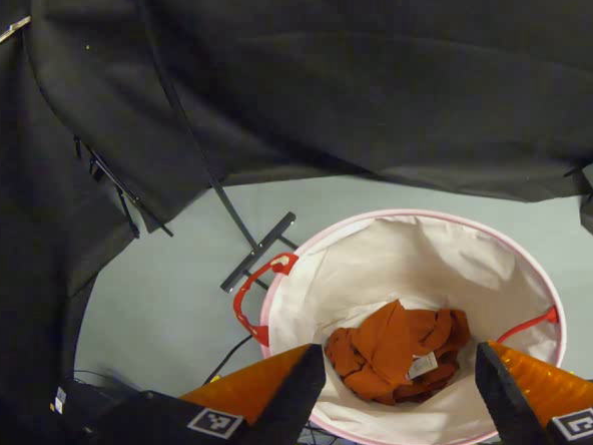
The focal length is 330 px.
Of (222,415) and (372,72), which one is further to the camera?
(372,72)

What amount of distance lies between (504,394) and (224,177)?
3.477 ft

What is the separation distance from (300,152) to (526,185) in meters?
0.711

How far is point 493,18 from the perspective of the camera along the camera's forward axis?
382 mm

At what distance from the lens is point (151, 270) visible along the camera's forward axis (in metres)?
1.108

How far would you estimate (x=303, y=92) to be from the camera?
63.9 cm

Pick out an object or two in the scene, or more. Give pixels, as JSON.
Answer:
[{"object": "white laundry hamper", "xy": [402, 249]}]

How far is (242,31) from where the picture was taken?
512 mm

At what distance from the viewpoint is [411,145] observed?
741 millimetres

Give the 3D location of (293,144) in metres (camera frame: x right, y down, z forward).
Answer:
(-0.014, -0.234, 0.843)

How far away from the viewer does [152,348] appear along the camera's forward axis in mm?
977

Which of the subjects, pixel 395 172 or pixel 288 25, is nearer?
pixel 288 25

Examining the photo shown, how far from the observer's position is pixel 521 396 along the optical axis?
7.8cm

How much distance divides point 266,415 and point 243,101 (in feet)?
2.334

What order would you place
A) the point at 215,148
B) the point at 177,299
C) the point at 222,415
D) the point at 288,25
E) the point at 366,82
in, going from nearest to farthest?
the point at 222,415, the point at 288,25, the point at 366,82, the point at 215,148, the point at 177,299

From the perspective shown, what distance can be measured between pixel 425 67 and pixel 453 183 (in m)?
0.442

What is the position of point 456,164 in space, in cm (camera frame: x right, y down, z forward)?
(42.8, -18.0, 77.8)

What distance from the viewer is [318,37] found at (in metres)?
0.507
